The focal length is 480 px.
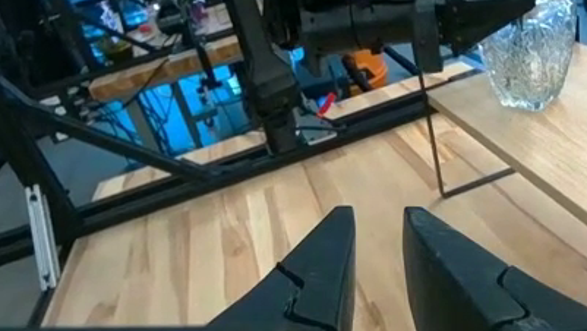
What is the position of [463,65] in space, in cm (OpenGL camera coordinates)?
(33.4, 19.7, -90.0)

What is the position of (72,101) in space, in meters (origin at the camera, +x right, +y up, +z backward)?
(-0.794, 0.232, -1.801)

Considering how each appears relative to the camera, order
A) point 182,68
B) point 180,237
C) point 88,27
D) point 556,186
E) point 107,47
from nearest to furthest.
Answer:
1. point 556,186
2. point 180,237
3. point 182,68
4. point 107,47
5. point 88,27

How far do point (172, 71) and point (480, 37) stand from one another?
1441 millimetres

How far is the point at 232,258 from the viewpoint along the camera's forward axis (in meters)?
0.619

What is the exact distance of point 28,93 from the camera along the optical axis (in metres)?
1.801

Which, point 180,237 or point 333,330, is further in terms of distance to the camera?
point 180,237

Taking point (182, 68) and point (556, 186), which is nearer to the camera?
point (556, 186)

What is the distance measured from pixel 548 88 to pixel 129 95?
5.024 ft

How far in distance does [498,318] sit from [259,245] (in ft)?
1.900

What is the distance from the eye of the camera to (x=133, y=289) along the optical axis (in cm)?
62.5

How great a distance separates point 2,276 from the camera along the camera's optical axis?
75.6 cm

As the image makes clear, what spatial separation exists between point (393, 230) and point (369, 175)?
0.451 feet

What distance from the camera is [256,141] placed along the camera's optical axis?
0.883 meters

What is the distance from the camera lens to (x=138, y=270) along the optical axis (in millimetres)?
660

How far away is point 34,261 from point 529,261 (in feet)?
2.289

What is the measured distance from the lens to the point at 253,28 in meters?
0.681

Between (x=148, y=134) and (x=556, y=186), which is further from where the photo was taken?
(x=148, y=134)

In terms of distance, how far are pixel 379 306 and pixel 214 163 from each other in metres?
0.446

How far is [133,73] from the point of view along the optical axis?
1686mm

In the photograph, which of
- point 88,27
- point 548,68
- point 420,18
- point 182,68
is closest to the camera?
point 420,18

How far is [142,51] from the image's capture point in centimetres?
184.4

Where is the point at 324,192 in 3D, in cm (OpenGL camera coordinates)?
(4.6, -3.9, -68.8)
